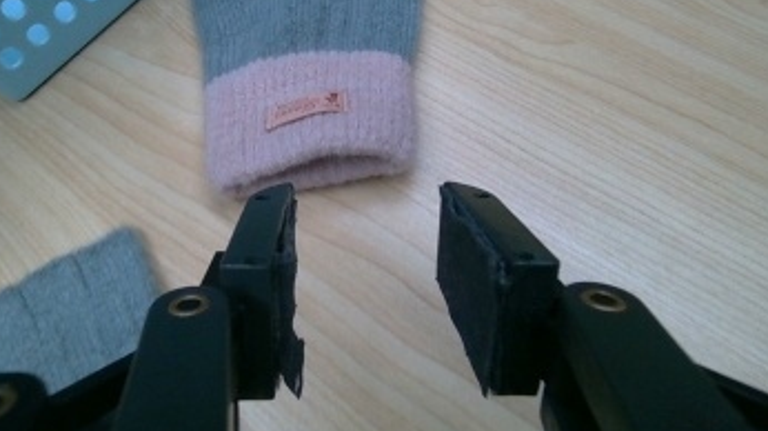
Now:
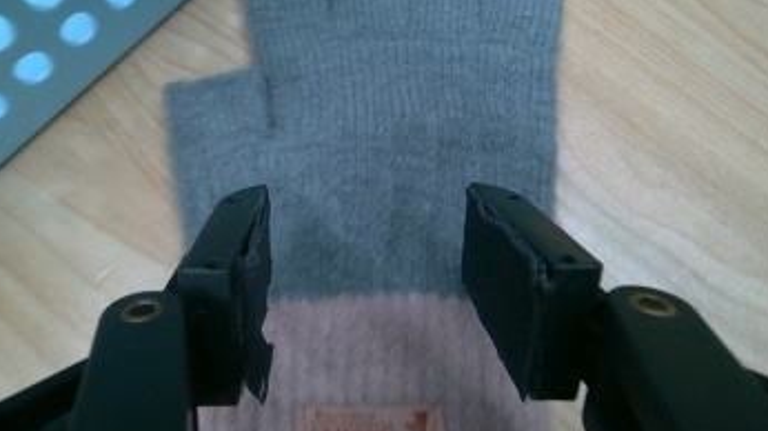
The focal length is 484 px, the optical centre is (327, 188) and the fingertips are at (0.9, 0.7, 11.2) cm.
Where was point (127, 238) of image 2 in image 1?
[169, 66]
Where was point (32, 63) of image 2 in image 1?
out of view
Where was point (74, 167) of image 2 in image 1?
[136, 37]
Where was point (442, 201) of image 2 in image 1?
[350, 14]
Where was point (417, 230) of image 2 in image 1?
[336, 28]
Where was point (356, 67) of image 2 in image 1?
out of view
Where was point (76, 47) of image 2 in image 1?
out of view
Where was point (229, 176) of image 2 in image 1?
[228, 20]
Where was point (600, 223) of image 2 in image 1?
[454, 28]
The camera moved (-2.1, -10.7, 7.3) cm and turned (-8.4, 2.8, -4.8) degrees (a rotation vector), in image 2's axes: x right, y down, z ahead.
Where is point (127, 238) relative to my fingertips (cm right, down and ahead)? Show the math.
Same point in image 1: (169, 66)
Lens distortion: small
With the camera's turn undone = (169, 66) rotated by (8.4, -2.8, 4.8) degrees = (148, -31)
Shift in y = -31 − 238 = -269 px
Pixels from centre = -31 − 188 = -219 px
Depth = (focal length × move down − pixels from centre × move ahead) / shift = (484 × (-10.7) − (-219) × 7.3) / (-269) = (-5178.8 − (-1598.7)) / (-269) = -3580.1 / (-269) = 13.3 cm
Right of the camera = (x − centre x) × depth / focal length = (127 − 327) × 13.3 / 484 = -5.5 cm
Down from the camera = (y − centre y) × depth / focal length = (238 − 188) × 13.3 / 484 = 1.4 cm
Offset = (right, down, depth) − fingertips = (-5.5, 1.4, 13.3) − (0.9, 0.7, 11.2) = (-6.4, 0.7, 2.1) cm
Would closing now pinch that exact spot? no
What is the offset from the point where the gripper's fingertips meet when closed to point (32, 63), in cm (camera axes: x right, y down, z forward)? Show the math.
Same point in image 1: out of view, so can't triangulate
Depth ≈ 11.9 cm
Right of the camera = (x − centre x) × depth / focal length = (32 − 327) × 11.9 / 484 = -7.3 cm
Down from the camera = (y − centre y) × depth / focal length = (63 − 188) × 11.9 / 484 = -3.1 cm
Offset = (right, down, depth) − fingertips = (-7.3, -3.1, 11.9) − (0.9, 0.7, 11.2) = (-8.2, -3.8, 0.7) cm
Would closing now pinch that exact spot? no
